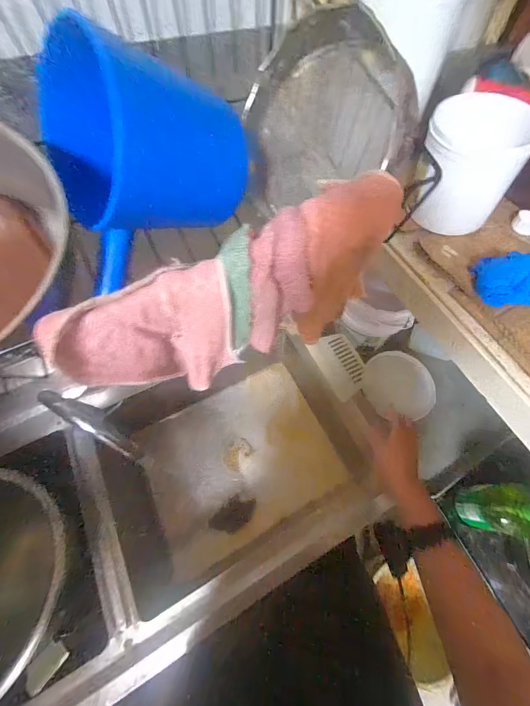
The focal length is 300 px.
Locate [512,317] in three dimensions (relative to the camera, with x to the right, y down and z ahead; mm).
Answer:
(299, -45, 327)

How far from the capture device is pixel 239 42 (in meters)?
0.354

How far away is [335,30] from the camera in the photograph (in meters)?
0.261

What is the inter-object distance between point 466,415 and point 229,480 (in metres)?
0.673

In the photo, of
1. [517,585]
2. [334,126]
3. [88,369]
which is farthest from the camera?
[517,585]

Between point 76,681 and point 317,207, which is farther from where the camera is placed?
point 76,681

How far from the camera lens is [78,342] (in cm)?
19.0

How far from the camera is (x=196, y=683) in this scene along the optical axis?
52.5 cm

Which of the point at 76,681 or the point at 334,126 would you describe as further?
the point at 76,681

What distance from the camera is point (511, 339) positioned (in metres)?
0.321

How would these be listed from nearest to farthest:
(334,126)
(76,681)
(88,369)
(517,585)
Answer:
(88,369)
(334,126)
(76,681)
(517,585)

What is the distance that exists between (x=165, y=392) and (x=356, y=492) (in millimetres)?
568

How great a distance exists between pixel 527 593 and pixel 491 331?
0.690m

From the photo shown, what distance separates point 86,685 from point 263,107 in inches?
34.23

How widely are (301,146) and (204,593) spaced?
2.460 feet

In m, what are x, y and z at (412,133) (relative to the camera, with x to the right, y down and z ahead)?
(0.127, -0.189, 0.232)

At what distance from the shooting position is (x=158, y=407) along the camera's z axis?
2.846 feet

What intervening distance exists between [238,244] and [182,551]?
0.815m

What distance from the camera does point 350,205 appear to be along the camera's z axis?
214 millimetres

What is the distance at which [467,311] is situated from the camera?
0.345 metres

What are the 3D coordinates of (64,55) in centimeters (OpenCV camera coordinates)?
(-14.3, -21.7, 21.7)

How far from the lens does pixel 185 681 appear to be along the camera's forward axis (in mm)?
526
